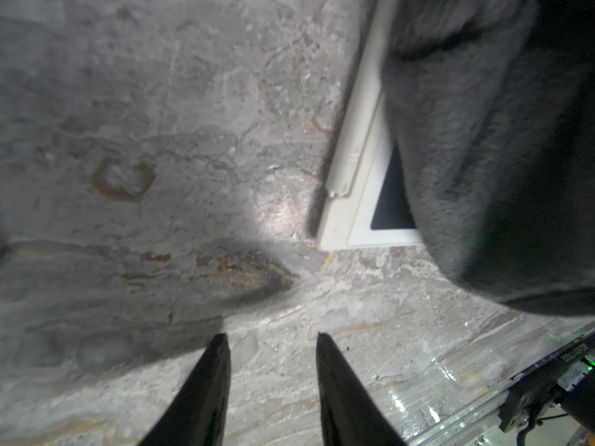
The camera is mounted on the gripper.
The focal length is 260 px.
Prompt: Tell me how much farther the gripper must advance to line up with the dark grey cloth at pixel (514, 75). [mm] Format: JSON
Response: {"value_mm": 8}

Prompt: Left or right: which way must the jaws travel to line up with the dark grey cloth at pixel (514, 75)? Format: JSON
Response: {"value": "right"}

